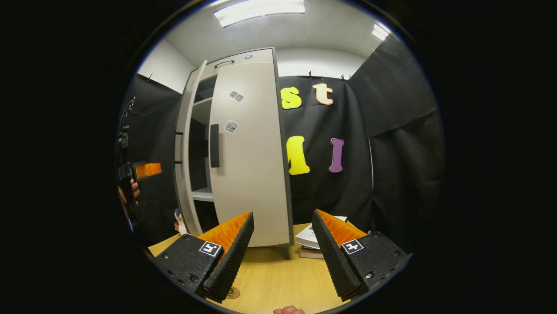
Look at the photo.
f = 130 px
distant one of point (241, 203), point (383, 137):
Point (383, 137).
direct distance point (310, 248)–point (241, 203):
331 mm.
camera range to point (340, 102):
824 mm.
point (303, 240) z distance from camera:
400 mm.
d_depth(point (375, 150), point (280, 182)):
417 mm.
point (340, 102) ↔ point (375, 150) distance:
497 mm.
